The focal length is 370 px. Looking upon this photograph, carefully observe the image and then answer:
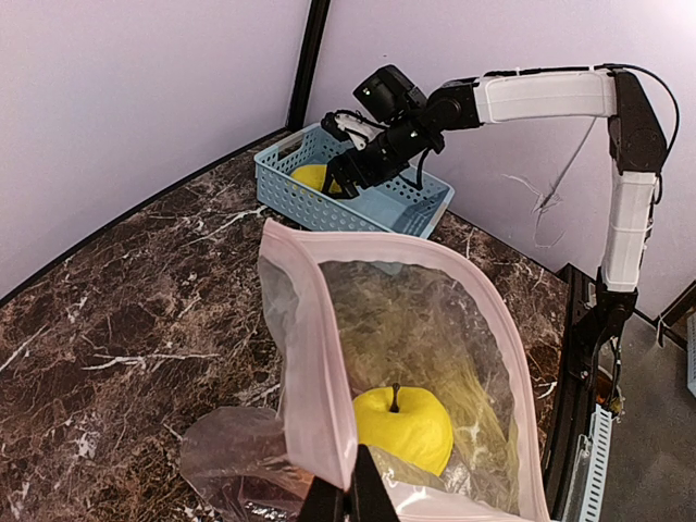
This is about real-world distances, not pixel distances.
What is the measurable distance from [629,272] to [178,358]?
0.613 m

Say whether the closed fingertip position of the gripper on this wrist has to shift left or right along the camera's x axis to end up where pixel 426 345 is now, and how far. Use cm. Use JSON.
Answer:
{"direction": "right", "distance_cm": 5.0}

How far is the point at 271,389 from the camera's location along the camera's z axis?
1.317 feet

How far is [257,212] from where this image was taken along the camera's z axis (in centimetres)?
60.2

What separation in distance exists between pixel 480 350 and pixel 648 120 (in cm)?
37.2

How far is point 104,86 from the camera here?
401mm

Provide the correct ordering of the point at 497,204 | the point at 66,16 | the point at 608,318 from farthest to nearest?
the point at 497,204 → the point at 608,318 → the point at 66,16

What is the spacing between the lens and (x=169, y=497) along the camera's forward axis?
0.289 metres

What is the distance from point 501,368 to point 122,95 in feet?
1.823

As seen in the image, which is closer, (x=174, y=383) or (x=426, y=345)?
(x=426, y=345)

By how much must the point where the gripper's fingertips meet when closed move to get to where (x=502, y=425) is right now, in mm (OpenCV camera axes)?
(78, 25, 66)

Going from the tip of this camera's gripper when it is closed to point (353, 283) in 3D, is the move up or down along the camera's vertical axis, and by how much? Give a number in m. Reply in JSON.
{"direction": "up", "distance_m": 0.045}

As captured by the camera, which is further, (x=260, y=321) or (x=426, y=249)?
(x=260, y=321)

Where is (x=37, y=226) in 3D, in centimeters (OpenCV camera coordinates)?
(-42.5, -5.1, 40.6)

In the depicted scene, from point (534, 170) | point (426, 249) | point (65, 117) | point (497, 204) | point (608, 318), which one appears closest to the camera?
point (426, 249)

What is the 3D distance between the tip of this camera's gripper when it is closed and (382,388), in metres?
0.159

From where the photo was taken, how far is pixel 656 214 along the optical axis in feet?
1.844

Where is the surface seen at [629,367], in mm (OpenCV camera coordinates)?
(550, 197, 538)

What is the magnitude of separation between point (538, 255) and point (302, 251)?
0.775m

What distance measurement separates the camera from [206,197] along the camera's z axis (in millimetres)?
601

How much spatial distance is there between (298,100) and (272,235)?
0.783 metres

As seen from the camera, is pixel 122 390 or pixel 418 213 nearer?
pixel 122 390

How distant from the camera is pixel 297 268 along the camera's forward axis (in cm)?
13.2

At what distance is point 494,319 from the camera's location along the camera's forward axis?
0.556 ft

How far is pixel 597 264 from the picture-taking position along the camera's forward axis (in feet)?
2.253

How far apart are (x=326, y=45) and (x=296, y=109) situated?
17.6cm

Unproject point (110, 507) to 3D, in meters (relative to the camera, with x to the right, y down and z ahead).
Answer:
(-0.223, 0.239, 0.262)
